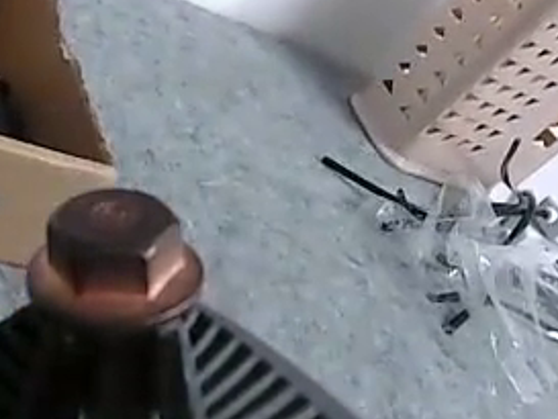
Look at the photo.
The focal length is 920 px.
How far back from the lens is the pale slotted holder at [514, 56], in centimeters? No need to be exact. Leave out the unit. 64
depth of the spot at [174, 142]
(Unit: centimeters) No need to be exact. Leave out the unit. 45
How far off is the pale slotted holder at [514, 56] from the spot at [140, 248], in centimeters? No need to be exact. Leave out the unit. 57
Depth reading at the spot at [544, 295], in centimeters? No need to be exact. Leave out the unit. 66
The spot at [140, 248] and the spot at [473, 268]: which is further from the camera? spot at [473, 268]
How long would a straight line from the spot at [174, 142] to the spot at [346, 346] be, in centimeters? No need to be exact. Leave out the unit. 13
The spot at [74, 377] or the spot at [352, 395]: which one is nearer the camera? spot at [74, 377]
